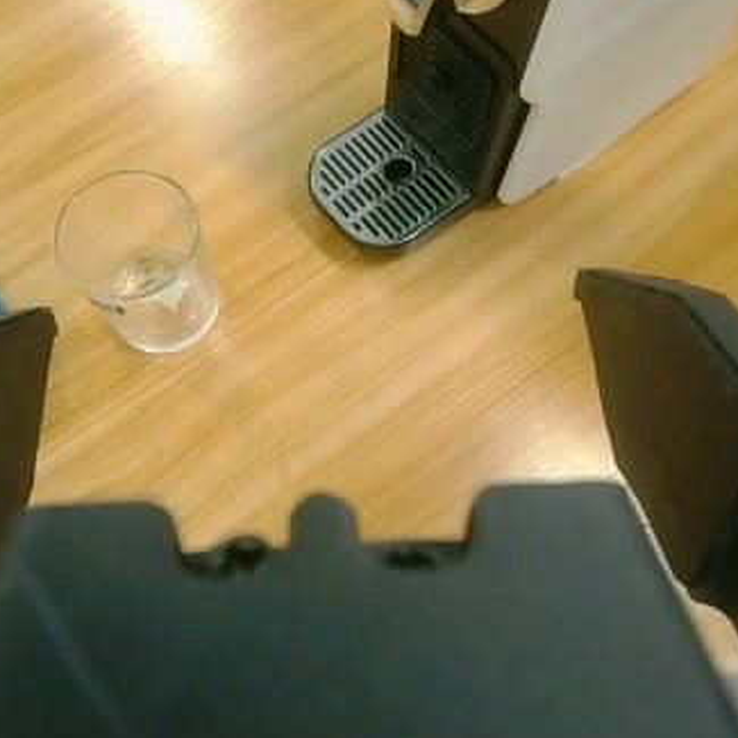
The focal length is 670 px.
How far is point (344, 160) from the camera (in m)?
0.406
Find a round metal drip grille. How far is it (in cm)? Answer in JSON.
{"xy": [384, 189], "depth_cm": 40.1}
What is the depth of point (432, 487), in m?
0.363
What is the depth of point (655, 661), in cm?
4.5
